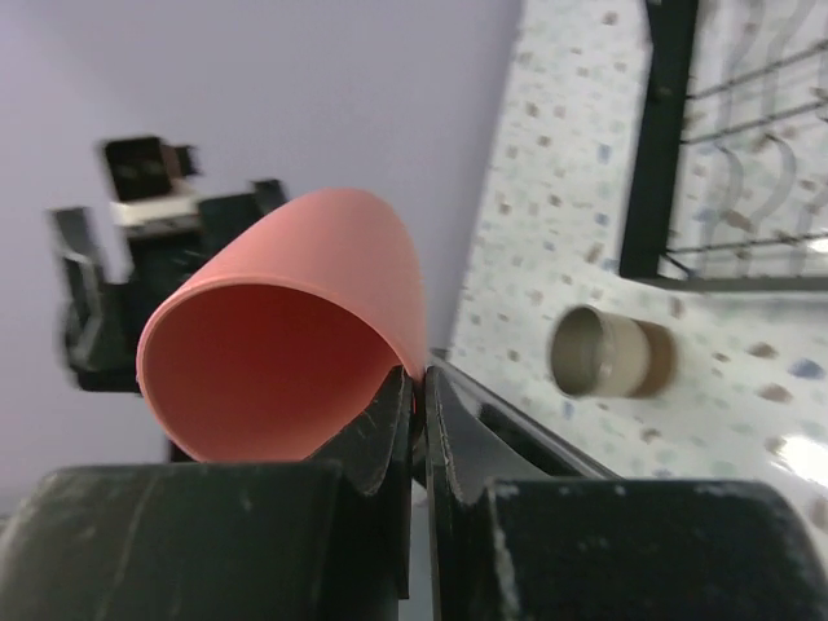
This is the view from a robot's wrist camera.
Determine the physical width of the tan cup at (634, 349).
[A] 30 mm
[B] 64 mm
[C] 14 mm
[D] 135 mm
B
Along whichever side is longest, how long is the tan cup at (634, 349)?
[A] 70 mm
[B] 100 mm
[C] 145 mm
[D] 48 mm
B
